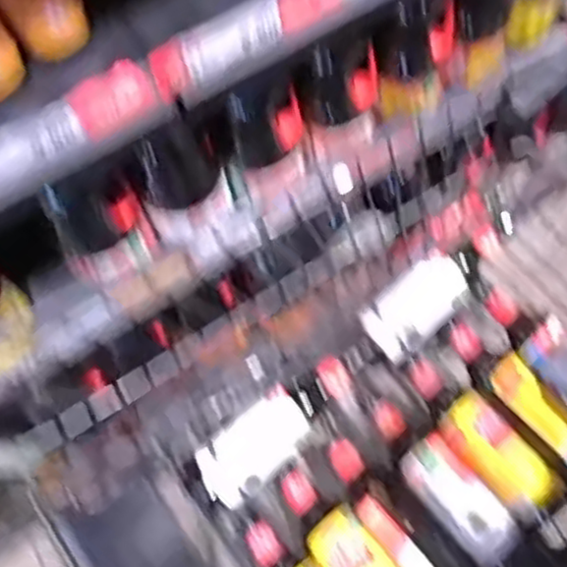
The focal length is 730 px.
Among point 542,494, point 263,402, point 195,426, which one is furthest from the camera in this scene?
point 195,426

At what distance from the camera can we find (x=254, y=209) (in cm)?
88.8

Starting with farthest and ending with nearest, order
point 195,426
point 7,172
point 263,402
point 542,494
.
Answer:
point 195,426, point 263,402, point 542,494, point 7,172

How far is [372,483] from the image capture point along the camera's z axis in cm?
82.6

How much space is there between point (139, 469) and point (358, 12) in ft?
1.860

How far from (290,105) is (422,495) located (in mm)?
461

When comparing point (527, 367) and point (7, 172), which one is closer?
point (7, 172)

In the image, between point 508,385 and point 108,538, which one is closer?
point 108,538

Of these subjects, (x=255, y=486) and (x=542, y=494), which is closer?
(x=542, y=494)

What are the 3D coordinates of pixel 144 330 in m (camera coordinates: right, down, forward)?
(-0.210, 0.071, 1.150)

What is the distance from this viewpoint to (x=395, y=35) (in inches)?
31.64

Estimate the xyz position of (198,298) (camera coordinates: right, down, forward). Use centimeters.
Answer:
(-13.0, 2.2, 116.8)

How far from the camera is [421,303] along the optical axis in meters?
0.862

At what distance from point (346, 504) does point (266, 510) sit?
0.305 feet

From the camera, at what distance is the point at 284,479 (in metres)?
0.871

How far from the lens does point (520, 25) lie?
93.8 cm

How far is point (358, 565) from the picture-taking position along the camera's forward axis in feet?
2.589

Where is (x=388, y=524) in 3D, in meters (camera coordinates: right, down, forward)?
(0.115, 0.260, 0.798)

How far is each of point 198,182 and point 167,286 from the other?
0.356 metres

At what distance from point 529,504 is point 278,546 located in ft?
0.920

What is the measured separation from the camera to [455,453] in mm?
820

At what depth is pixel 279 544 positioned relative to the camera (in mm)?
841

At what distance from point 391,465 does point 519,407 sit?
163mm
